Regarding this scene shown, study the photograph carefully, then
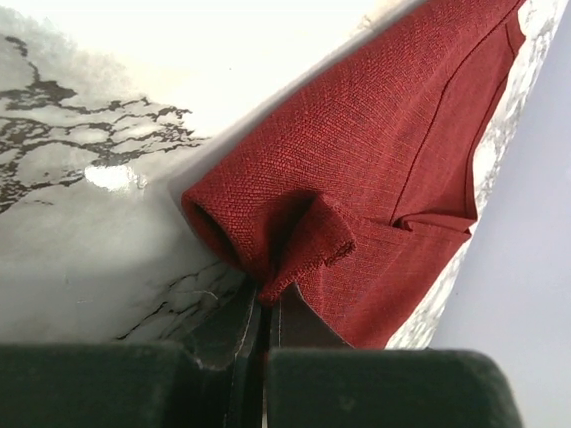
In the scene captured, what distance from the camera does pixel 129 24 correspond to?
0.080 metres

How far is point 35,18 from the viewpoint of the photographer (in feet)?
0.223

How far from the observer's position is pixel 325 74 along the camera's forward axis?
0.452ft

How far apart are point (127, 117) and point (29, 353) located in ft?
0.213

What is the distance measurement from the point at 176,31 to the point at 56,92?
3.0 cm

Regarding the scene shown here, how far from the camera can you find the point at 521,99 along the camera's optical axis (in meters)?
0.475

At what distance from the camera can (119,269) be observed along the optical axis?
10.0 centimetres

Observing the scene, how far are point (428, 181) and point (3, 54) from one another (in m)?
0.247

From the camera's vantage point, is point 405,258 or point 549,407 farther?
point 549,407

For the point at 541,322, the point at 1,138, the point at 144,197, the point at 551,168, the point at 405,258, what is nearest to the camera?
the point at 1,138

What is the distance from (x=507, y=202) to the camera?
574 mm

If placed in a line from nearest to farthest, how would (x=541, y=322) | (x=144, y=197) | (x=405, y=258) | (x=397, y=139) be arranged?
(x=144, y=197)
(x=397, y=139)
(x=405, y=258)
(x=541, y=322)

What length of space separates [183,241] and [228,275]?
0.095 ft

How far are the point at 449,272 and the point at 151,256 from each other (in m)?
0.517

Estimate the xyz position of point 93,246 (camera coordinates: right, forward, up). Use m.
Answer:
(-0.045, 0.092, -0.008)

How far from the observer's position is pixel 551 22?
0.444 metres

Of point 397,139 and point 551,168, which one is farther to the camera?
point 551,168

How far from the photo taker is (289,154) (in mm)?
129

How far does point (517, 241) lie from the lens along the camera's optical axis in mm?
577

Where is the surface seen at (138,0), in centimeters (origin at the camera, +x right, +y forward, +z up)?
(-3.0, 8.0, 4.3)

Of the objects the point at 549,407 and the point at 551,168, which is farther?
the point at 549,407

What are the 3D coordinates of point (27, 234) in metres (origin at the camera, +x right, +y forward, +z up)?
(-0.053, 0.079, -0.004)

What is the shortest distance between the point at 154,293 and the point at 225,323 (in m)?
0.034
